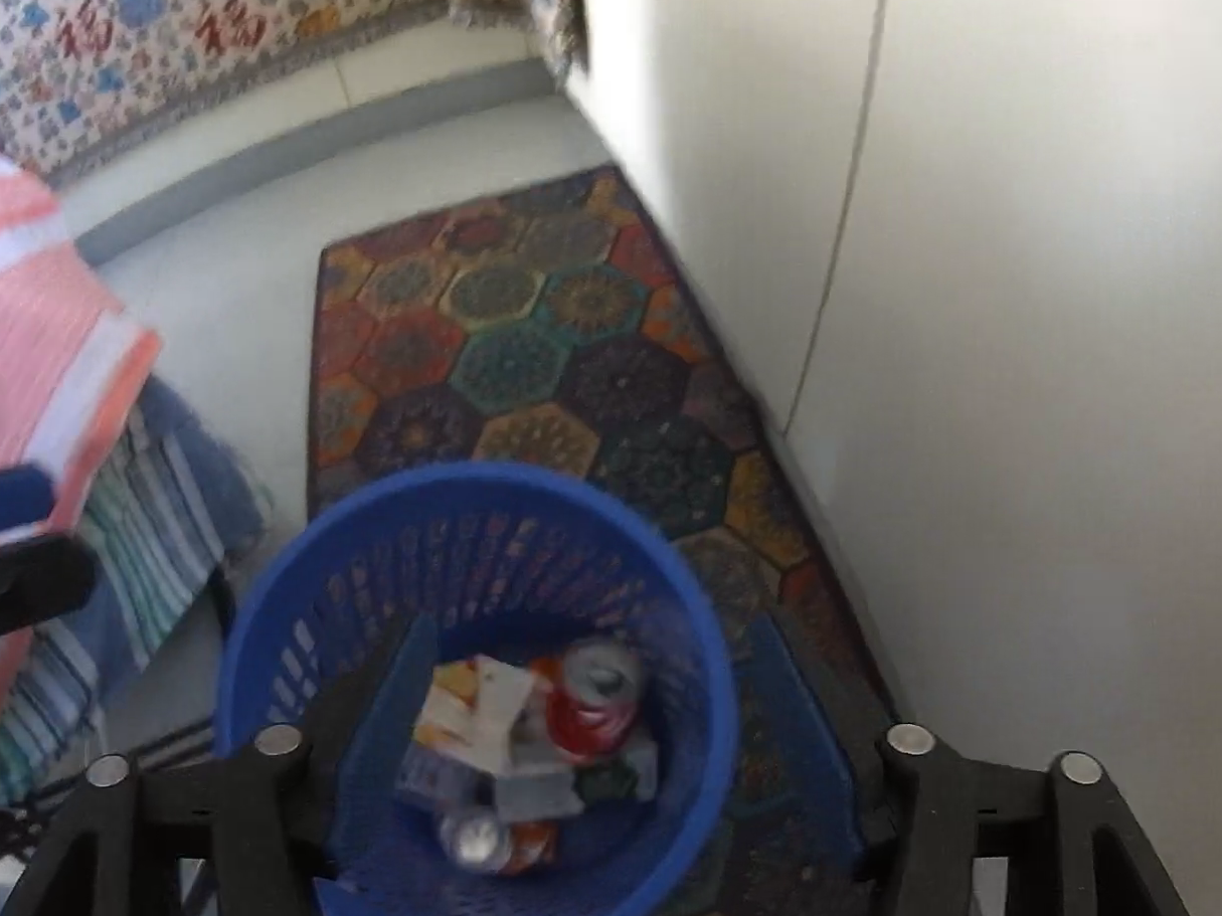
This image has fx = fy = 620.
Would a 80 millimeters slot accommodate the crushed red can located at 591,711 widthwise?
yep
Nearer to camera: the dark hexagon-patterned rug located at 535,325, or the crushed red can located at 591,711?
I'd say the crushed red can.
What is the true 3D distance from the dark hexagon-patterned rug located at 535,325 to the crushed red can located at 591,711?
Just about 472 millimeters.
